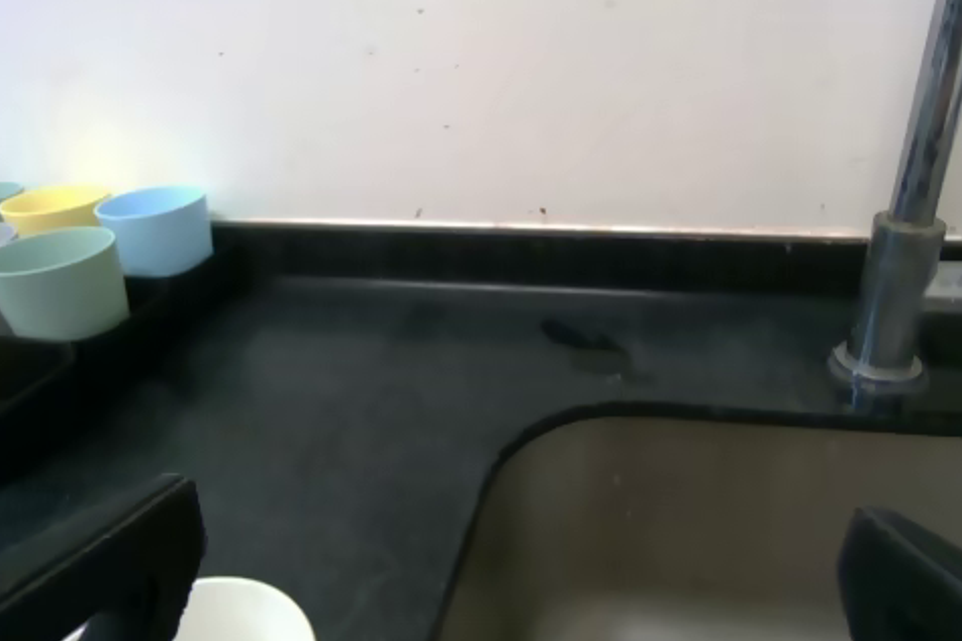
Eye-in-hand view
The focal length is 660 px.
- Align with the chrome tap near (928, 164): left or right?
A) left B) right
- B) right
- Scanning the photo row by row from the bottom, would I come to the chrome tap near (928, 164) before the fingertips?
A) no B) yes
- A) no
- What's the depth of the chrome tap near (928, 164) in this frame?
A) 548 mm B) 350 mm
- B) 350 mm
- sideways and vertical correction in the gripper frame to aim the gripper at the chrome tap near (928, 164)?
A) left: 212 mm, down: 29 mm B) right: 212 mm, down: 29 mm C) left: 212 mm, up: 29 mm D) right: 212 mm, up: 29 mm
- B) right: 212 mm, down: 29 mm
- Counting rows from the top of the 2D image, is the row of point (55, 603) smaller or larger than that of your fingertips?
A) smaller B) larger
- B) larger
